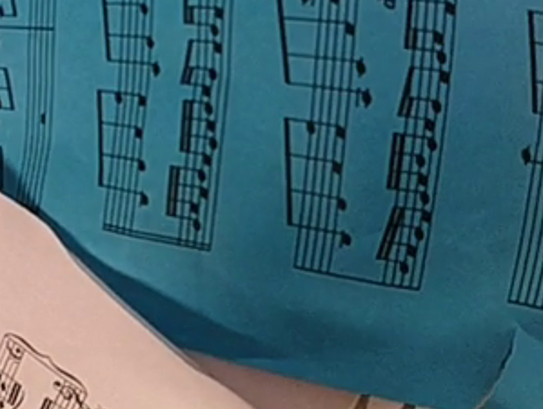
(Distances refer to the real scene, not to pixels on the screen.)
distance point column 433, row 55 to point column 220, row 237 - 5.1 cm
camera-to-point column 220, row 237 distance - 11.6 cm
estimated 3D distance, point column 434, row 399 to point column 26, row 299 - 8.9 cm
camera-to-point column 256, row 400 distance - 12.2 cm
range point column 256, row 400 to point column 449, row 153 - 6.1 cm
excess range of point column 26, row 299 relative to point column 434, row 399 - 2.3 cm
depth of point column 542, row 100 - 9.5 cm
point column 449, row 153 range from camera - 10.2 cm
